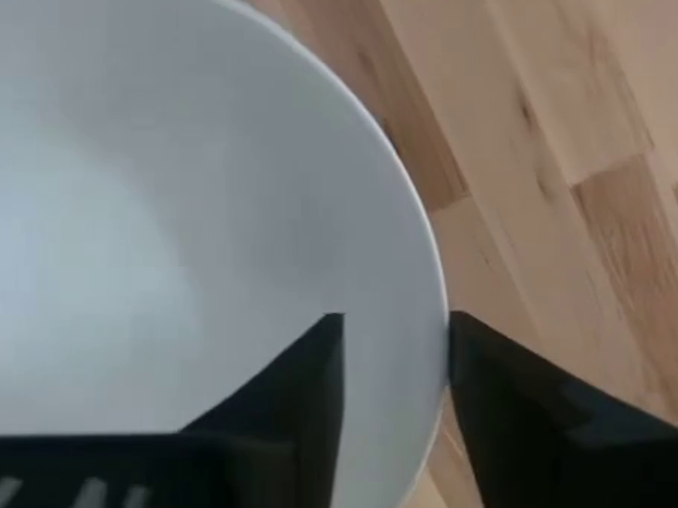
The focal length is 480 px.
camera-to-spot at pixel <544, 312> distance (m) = 0.25
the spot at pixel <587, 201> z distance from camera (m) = 0.24
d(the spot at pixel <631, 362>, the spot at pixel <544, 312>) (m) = 0.05
